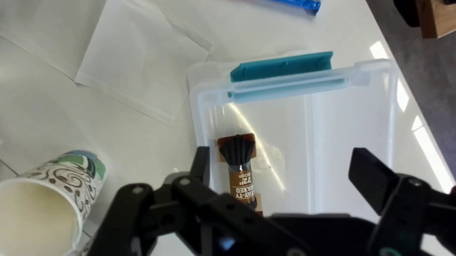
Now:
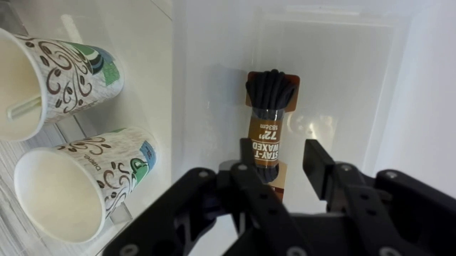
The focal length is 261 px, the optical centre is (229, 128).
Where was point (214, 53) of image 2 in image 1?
[184, 130]
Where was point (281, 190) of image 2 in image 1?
[261, 212]
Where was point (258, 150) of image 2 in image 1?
[241, 193]
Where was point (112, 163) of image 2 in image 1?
hidden
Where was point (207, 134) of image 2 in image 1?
hidden
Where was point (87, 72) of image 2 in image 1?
[90, 179]
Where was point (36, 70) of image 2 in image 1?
[70, 200]
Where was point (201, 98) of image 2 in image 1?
[181, 164]
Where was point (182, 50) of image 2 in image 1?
[157, 133]
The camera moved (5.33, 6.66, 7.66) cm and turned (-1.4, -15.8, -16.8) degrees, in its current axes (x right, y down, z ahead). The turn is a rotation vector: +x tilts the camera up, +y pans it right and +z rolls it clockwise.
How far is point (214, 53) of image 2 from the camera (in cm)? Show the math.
Same point in image 1: (184, 130)
Lens distortion: small
Corrected for the turn = (184, 130) rotated by (1.4, 15.8, 16.8) degrees = (258, 121)
Parallax in y = 121 - 53 = 68 px
Pixels from centre = 121 - 128 = -7 px
Depth = (focal length * move down - pixels from centre * move ahead) / parallax = (261 * 6.66 - (-7) * 7.66) / 68 = (1738.26 - (-53.62)) / 68 = 1791.88 / 68 = 26.4 cm
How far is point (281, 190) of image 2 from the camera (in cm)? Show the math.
Same point in image 1: (261, 212)
Lens distortion: small
Corrected for the turn = (261, 212) rotated by (1.4, 15.8, 16.8) degrees = (310, 227)
Parallax in y = 227 - 190 = 37 px
Pixels from centre = 227 - 128 = 99 px
Depth = (focal length * move down - pixels from centre * move ahead) / parallax = (261 * 6.66 - 99 * 7.66) / 37 = (1738.26 - 758.34) / 37 = 979.92 / 37 = 26.5 cm
